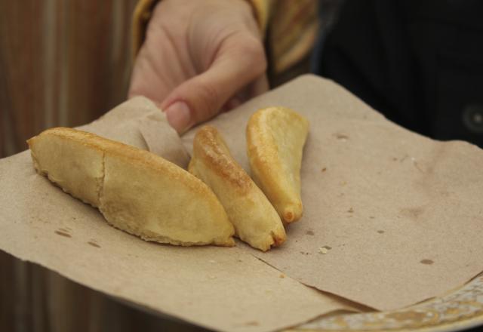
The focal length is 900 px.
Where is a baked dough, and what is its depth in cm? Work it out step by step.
Pixel: (132, 188)
Opposite edges: (29, 139), (232, 235)
Size in pixels = √((232 − 29)² + (235 − 139)²) = 225 px
Actual size ≈ 11.5 cm
Depth = focal length × actual size / size in pixels = 900 × 11.5 / 225 = 46.0 cm
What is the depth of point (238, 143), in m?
0.557
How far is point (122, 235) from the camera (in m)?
0.462
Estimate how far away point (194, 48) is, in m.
0.649
